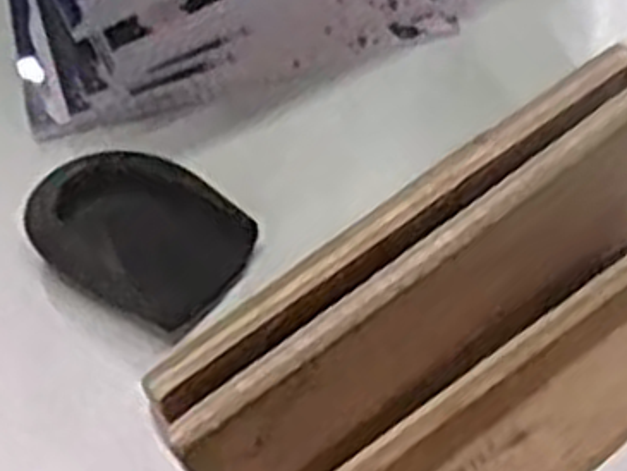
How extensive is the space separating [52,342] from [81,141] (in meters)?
0.10

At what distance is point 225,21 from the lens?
0.54m

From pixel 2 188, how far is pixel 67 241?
55mm

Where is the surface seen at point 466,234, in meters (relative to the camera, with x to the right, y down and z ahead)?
(0.048, 0.000, 0.371)

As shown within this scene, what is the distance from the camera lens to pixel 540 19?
54.4 centimetres

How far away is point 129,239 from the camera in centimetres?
49.7

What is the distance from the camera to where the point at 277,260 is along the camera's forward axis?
506 millimetres

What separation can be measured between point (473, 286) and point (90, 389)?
0.18 m

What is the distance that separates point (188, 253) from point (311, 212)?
0.06 metres

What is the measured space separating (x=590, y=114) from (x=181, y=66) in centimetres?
21.6

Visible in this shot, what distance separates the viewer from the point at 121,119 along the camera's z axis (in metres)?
0.54

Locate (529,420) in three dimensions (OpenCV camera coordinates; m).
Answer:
(0.084, 0.072, 0.453)

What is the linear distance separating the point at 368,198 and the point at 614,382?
0.14 meters

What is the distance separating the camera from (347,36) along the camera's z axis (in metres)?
0.54

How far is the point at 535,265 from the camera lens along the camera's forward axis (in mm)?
402

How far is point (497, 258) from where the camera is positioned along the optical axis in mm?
384

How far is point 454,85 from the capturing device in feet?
1.76

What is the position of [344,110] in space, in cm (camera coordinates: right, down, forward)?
(1.4, -5.6, 53.8)
